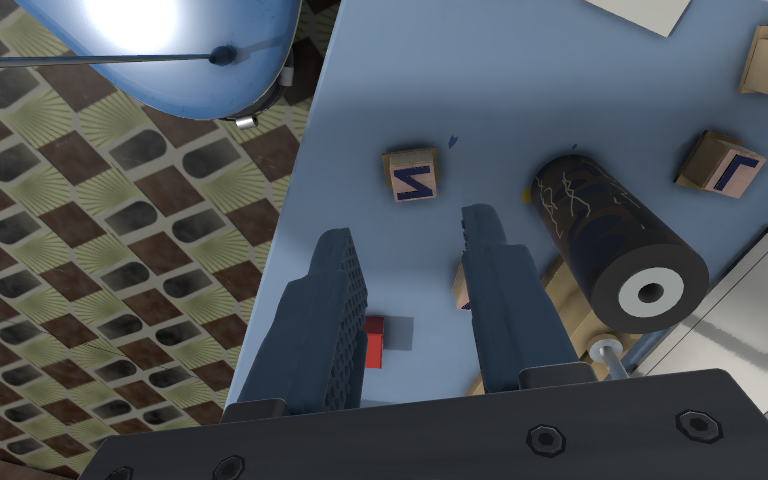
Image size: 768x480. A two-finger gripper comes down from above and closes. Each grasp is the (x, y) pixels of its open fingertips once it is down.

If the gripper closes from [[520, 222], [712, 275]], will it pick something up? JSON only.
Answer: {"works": true}

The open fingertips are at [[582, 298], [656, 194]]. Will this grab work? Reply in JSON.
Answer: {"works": true}

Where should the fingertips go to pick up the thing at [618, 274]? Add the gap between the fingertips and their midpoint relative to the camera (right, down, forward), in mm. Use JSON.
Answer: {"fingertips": [[551, 291], [688, 204]], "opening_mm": 63, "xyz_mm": [98, 4, 188]}

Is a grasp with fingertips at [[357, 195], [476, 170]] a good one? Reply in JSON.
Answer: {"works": true}

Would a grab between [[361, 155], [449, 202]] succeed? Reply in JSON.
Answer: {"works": true}

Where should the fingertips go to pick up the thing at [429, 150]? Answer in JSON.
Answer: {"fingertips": [[406, 130], [415, 205]]}

